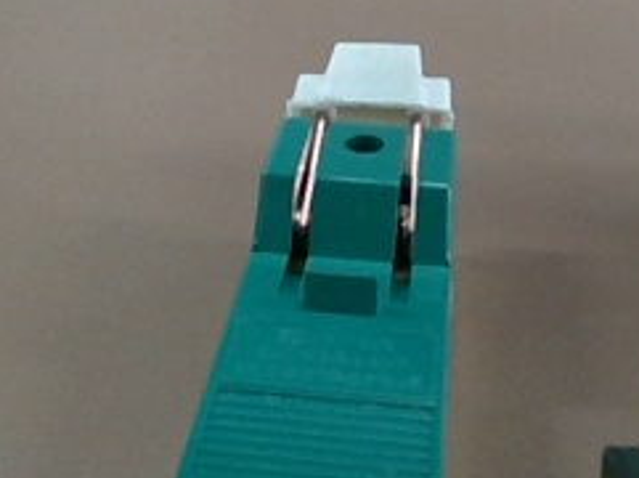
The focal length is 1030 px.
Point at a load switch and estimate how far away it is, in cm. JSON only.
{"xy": [324, 383], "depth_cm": 18.4}
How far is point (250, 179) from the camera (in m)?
0.310
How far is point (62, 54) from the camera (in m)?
0.388
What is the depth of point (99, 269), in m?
0.266
